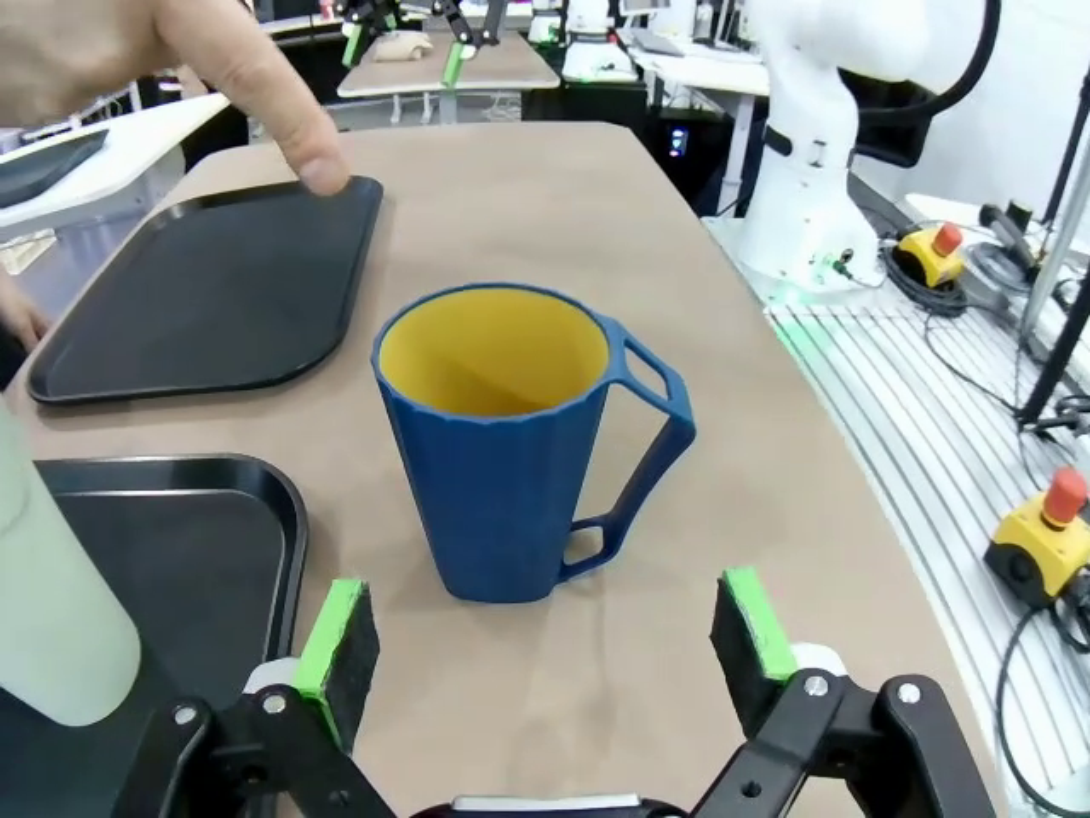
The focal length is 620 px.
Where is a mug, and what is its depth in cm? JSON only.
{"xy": [503, 462], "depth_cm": 18.1}
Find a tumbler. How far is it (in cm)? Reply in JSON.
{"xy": [51, 597], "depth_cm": 15.8}
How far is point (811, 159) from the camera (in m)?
0.634
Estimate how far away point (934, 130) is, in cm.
236.6
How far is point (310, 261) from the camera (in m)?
0.472
